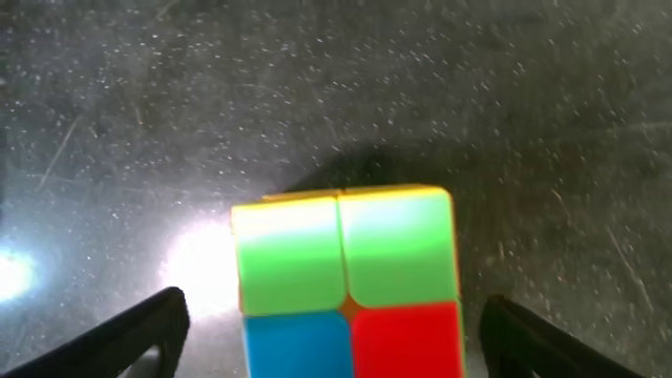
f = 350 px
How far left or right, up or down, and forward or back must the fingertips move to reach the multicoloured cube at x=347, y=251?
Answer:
Right: 0.3 centimeters / up: 2.5 centimeters / back: 1.0 centimeters
